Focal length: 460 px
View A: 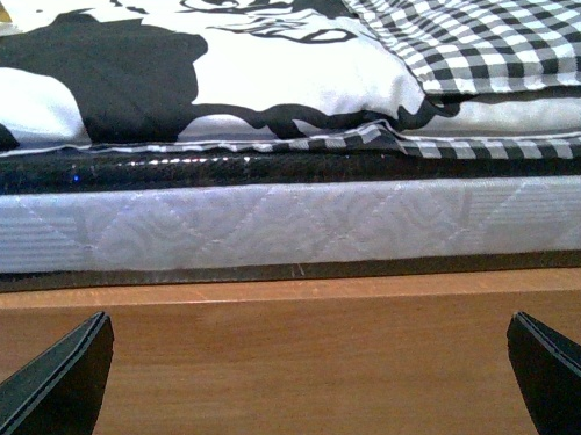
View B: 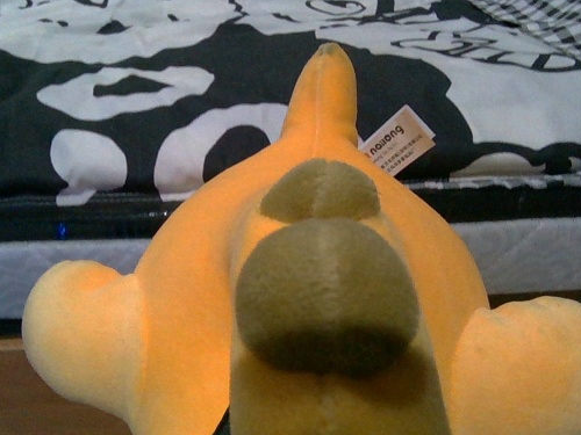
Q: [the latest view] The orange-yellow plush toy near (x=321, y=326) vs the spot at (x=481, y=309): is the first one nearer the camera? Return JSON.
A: {"estimate": true}
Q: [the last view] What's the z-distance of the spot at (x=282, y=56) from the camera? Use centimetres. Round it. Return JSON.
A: {"estimate_cm": 37}
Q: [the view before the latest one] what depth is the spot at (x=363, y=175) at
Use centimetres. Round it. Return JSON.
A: {"estimate_cm": 29}
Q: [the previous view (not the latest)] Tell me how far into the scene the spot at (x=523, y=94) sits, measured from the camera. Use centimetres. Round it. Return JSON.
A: {"estimate_cm": 31}
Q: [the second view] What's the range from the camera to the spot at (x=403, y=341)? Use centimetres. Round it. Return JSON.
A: {"estimate_cm": 6}
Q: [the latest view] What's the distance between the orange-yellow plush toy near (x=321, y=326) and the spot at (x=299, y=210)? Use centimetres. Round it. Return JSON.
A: {"estimate_cm": 2}
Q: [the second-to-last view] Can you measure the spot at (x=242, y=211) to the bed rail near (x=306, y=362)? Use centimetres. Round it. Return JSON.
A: {"estimate_cm": 11}
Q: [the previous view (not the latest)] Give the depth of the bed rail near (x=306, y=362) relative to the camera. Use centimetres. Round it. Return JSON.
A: {"estimate_cm": 31}
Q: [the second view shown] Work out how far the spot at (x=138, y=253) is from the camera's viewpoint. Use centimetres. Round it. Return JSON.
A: {"estimate_cm": 26}
